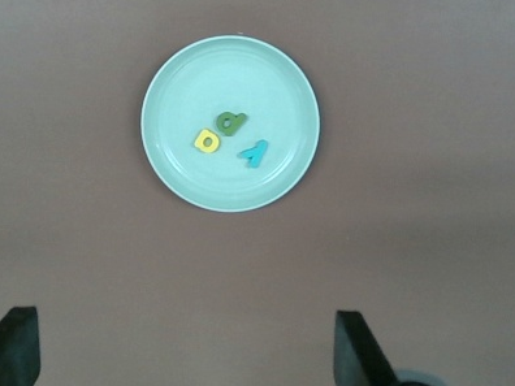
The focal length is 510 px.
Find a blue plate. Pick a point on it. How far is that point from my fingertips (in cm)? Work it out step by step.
Where the fingertips would meet: pixel (191, 321), depth ~ 16.4 cm
Blue plate: pixel (225, 161), depth ~ 58.7 cm
Ahead = object depth - fingertip depth = 58.7 - 16.4 = 42.3 cm
Right of the fingertips ~ 1.2 cm
Down from the fingertips ~ -3.3 cm
Total distance = sqrt(ahead**2 + right**2 + down**2) = sqrt(42.3**2 + 1.2**2 + (-3.3)**2) = 42.4 cm
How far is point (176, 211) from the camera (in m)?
0.606
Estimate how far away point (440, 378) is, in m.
0.632
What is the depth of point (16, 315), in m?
0.141
